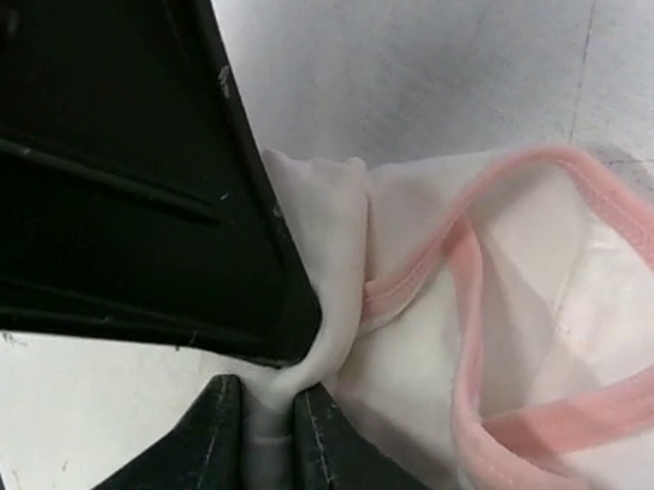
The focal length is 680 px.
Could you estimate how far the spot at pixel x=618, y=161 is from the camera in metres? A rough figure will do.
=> 0.12 m
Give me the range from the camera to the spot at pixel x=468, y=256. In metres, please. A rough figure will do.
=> 0.13 m
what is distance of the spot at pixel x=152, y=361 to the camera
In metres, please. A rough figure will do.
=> 0.20 m
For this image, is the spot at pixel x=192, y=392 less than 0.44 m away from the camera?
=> Yes
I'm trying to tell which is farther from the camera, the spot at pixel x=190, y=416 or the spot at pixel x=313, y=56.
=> The spot at pixel x=313, y=56
